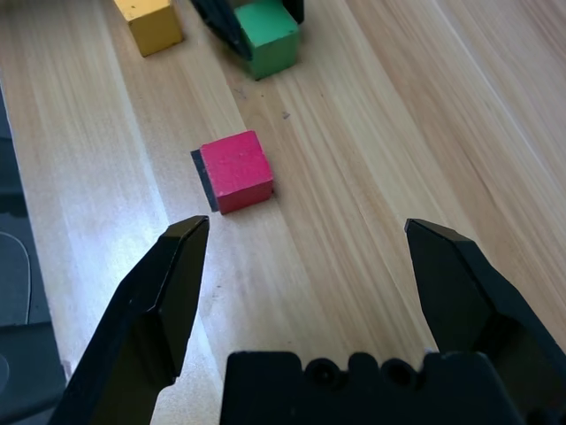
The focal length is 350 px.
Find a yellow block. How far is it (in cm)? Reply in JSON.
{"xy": [152, 19], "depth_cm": 27.2}
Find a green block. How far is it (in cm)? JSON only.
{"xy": [270, 28], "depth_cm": 27.0}
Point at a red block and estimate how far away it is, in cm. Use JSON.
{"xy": [239, 170], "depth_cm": 23.1}
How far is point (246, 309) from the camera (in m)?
0.24
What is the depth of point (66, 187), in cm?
25.4
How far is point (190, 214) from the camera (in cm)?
25.6
